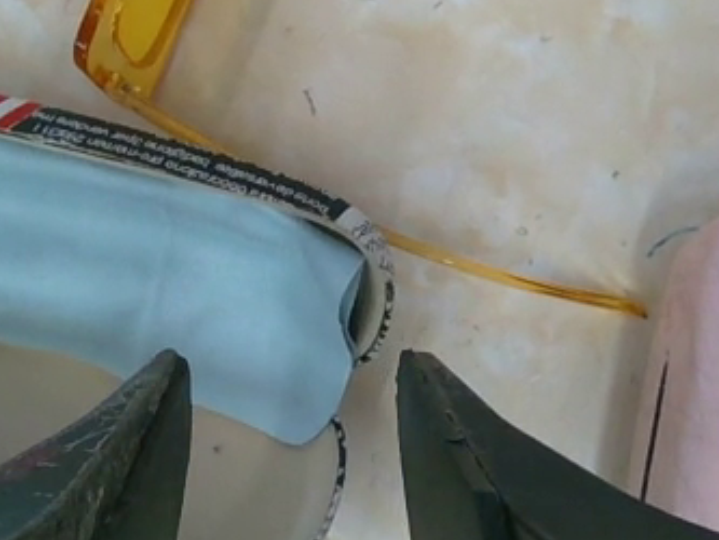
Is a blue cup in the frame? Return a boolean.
False
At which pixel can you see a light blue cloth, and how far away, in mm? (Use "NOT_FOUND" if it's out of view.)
(61, 258), 201mm
